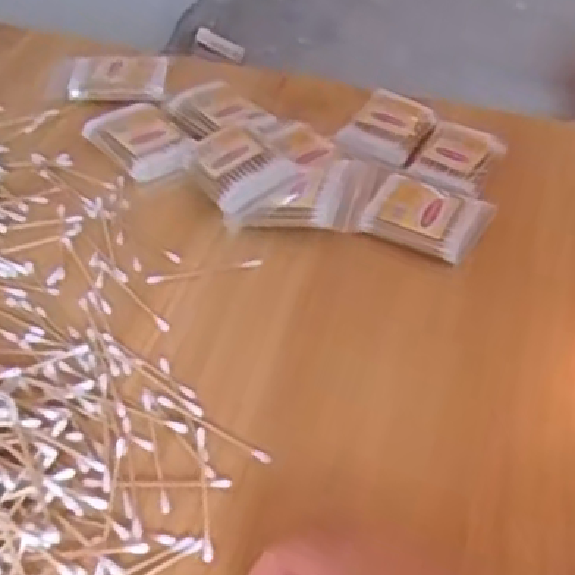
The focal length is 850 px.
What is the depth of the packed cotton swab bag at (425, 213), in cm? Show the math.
Endpoints: (371, 197), (479, 236)
Physical size ≈ 7.8 cm
Size in pixels = √((479 - 371)² + (236 - 197)²) = 115 px
Distance from the camera = focal length × physical size / size in pixels = 850 × 7.8 / 115 = 57.7 cm
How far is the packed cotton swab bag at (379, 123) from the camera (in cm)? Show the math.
Endpoints: (405, 96), (362, 157)
Physical size ≈ 5.7 cm
Size in pixels = √((405 - 362)² + (157 - 96)²) = 75 px
Distance from the camera = focal length × physical size / size in pixels = 850 × 5.7 / 75 = 64.6 cm
